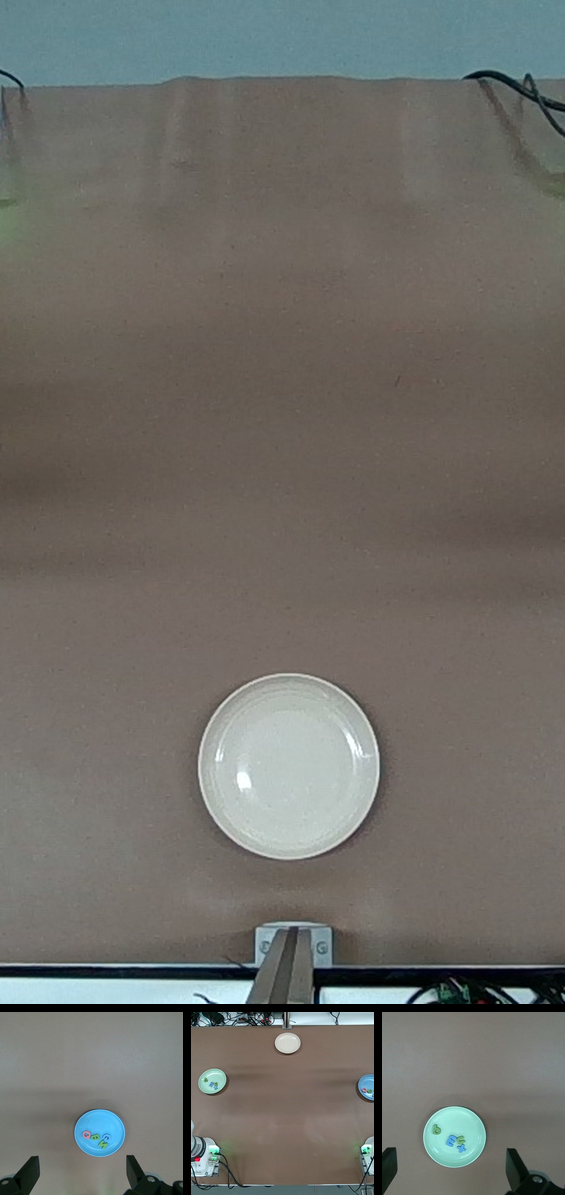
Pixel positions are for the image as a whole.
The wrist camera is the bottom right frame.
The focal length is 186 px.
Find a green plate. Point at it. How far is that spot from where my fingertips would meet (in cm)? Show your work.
Where the fingertips would meet: pixel (451, 1158), depth ≈ 16.4 cm
Green plate: pixel (471, 1118), depth ≈ 61.3 cm
Ahead = object depth - fingertip depth = 61.3 - 16.4 = 44.9 cm
Right of the fingertips ≈ 3.8 cm
Down from the fingertips ≈ 3.6 cm
Distance = √(ahead² + right² + down²) = √(44.9² + 3.8² + 3.6²) = 45.2 cm
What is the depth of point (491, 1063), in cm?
61.3
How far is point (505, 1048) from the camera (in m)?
0.612
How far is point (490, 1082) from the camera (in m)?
0.616
